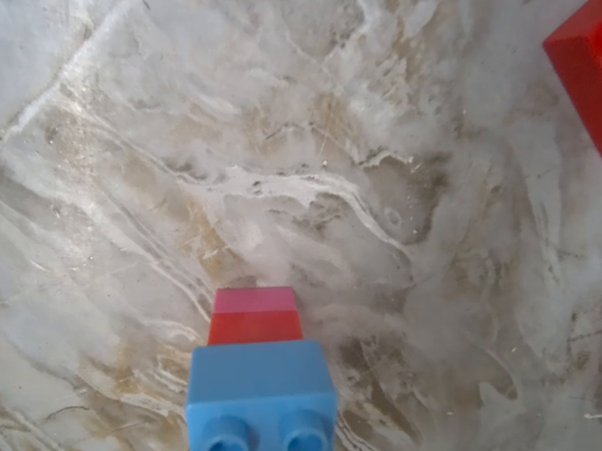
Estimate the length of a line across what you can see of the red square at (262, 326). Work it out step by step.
Real size: about 3.1 cm
Edges: (210, 329), (300, 324)
Apparent size = sqrt((300 - 210)^2 + (329 - 324)^2) = 90 px
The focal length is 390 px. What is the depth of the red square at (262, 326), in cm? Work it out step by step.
Depth = focal length * real size / apparent size = 390 * 3.1 / 90 = 13.4 cm
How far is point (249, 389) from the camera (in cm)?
8.5
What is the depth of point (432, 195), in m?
0.150
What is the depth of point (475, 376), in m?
0.180
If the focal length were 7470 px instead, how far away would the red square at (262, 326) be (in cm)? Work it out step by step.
Depth = focal length * real size / apparent size = 7470 * 3.1 / 90 = 257.3 cm
